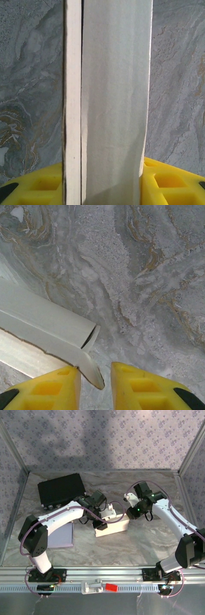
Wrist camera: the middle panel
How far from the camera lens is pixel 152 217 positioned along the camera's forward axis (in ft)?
0.72

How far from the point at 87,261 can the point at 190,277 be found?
0.448 ft

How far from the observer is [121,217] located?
22.1 centimetres

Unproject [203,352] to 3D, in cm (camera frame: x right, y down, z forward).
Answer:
(13.3, 5.9, 22.6)

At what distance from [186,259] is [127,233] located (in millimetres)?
84

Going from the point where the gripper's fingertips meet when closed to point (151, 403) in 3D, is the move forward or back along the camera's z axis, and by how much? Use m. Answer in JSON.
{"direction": "back", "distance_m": 0.032}

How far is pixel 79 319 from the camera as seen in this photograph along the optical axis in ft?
0.72

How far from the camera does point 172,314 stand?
0.23 meters

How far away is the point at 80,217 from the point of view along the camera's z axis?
0.734ft

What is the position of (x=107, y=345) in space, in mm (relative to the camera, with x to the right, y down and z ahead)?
(7, 53, 232)

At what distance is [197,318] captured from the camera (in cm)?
22.3

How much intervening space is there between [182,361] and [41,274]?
0.23 m

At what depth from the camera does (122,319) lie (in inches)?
9.01

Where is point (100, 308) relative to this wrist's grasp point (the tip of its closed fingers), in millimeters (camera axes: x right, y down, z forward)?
(0, -33, 137)

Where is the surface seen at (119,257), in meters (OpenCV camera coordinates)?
(0.022, -0.067, 0.224)

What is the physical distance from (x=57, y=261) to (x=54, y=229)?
0.04m

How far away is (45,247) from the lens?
9.01 inches

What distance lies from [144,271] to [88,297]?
3.27 inches

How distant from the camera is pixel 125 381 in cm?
7.1

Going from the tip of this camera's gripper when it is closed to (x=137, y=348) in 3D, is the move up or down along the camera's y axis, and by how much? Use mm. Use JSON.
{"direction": "down", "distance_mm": 21}

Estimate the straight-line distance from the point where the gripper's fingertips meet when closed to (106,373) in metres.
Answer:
0.15

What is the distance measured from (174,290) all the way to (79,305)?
0.418 ft
